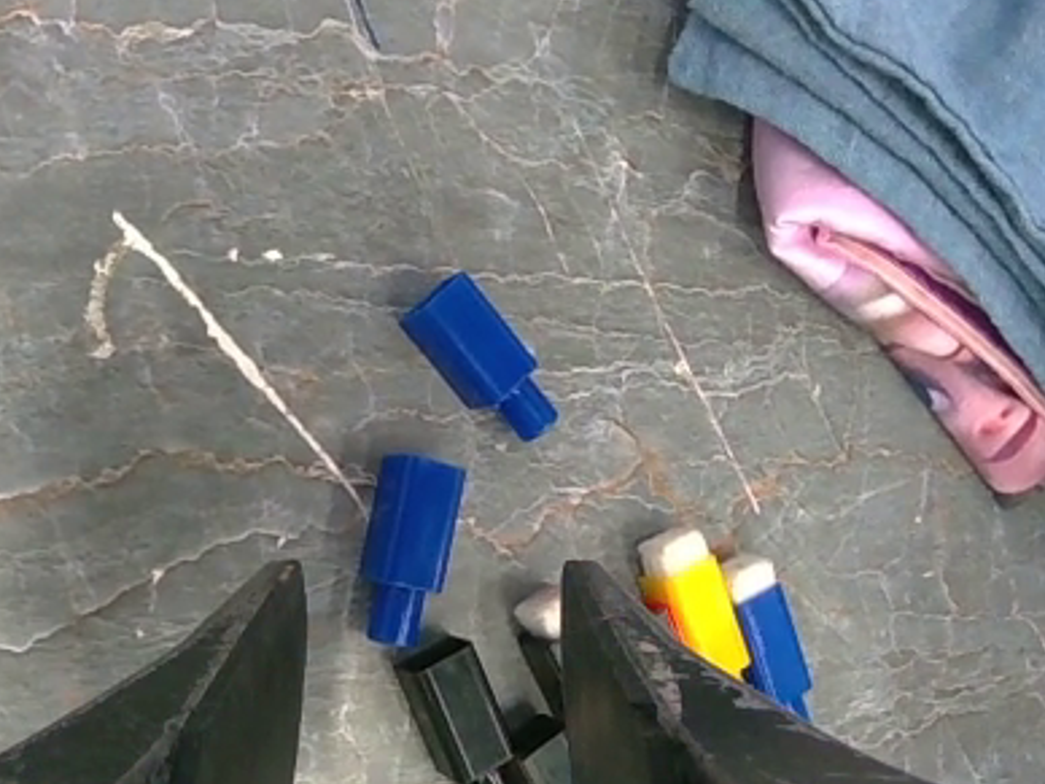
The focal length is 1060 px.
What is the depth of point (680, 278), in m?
0.223
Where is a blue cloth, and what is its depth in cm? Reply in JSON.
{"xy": [1008, 9], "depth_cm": 21.1}
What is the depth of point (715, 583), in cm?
20.8
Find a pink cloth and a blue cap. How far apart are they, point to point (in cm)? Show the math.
Pink cloth: pixel (836, 235), depth ≈ 22.1 cm
Blue cap: pixel (459, 330), depth ≈ 19.1 cm
Gap across the image ≈ 8.3 cm
Depth gap = 22.1 − 19.1 = 3.0 cm
Total distance = √(gap across the image² + depth gap²) = √(8.3² + 3.0²) = 8.8 cm
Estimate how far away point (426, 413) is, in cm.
19.9
